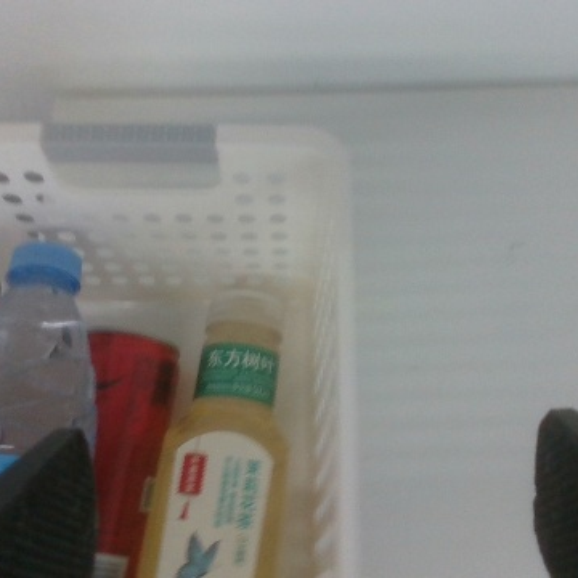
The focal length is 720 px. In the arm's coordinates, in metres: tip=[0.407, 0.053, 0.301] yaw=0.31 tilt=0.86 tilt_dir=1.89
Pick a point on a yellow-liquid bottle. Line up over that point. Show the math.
Yellow-liquid bottle: pixel (225, 450)
Where the gripper would land: below the picture
Gap right in the picture ≈ -0.041 m
Gap up in the picture ≈ 0.054 m
Picture right, in the arm's axes = (cos(yaw), sin(yaw)) = (cos(0.31), sin(0.31)) = (0.952, 0.305)
Picture up, in the arm's axes = (-sin(yaw), cos(yaw)) = (-0.305, 0.952)
Move = gap right × picture right + gap up × picture up = -0.041 × (0.952, 0.305) + 0.054 × (-0.305, 0.952) = (-0.056, 0.039) m
Goal = tip + move = (0.407, 0.053) + (-0.056, 0.039) = (0.351, 0.092) m
Distance to move = √((-0.056)² + 0.039²) = 0.068 m
Already lined up (within 0.02 m)? 0.068 ≥ 0.02, so no
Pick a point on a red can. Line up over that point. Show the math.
Red can: pixel (129, 426)
Where the gripper would land: below the picture
Gap right in the picture ≈ -0.087 m
Gap up in the picture ≈ 0.073 m
Picture right, in the arm's axes = (cos(yaw), sin(yaw)) = (cos(0.31), sin(0.31)) = (0.952, 0.305)
Picture up, in the arm's axes = (-sin(yaw), cos(yaw)) = (-0.305, 0.952)
Move = gap right × picture right + gap up × picture up = -0.087 × (0.952, 0.305) + 0.073 × (-0.305, 0.952) = (-0.105, 0.043) m
Goal = tip + move = (0.407, 0.053) + (-0.105, 0.043) = (0.302, 0.096) m
Distance to move = √((-0.105)² + 0.043²) = 0.113 m
Already lined up (within 0.02 m)? 0.113 ≥ 0.02, so no
